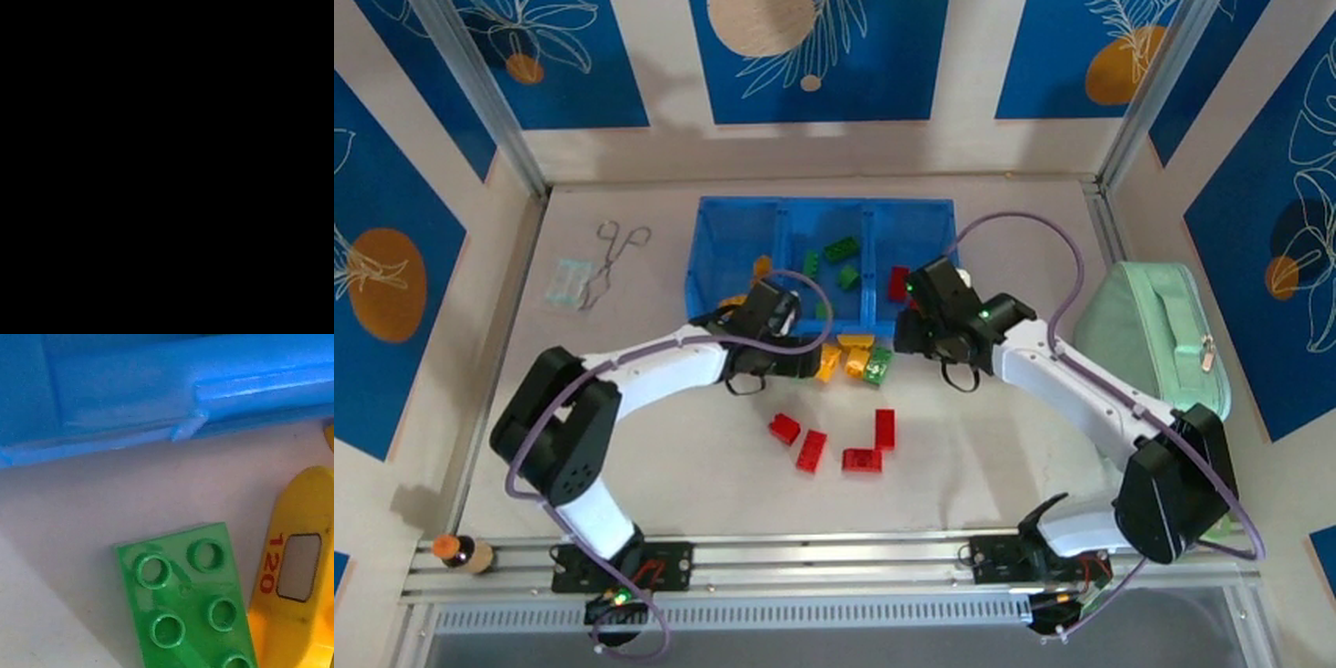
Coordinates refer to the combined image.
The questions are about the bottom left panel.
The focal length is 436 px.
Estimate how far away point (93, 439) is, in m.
0.087
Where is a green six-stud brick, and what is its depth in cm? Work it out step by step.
Location: (187, 617)
Endpoints: (136, 631), (243, 606)
Span in pixels = sqrt((243 - 136)^2 + (631 - 606)^2) = 110 px
True span: about 3.1 cm
Distance from the camera = focal length * true span / span in pixels = 436 * 3.1 / 110 = 12.3 cm
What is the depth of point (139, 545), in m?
0.119
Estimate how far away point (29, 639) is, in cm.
13.1
